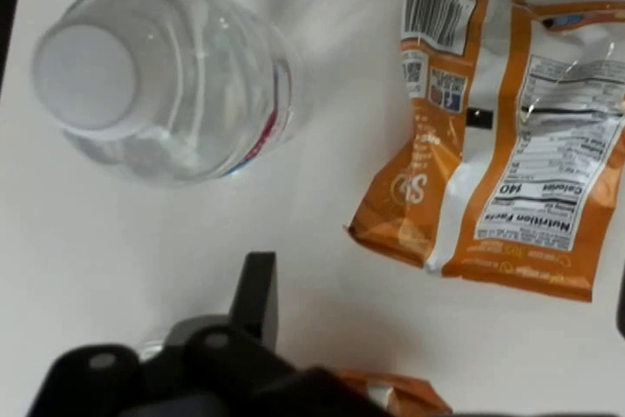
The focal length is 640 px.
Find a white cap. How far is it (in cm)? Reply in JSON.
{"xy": [84, 70], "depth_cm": 13.6}
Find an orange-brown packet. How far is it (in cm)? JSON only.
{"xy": [402, 393], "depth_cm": 32.6}
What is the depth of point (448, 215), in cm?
31.4
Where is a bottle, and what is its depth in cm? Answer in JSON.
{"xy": [170, 74], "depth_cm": 14.7}
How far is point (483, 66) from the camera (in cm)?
31.0
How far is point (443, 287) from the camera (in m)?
0.345
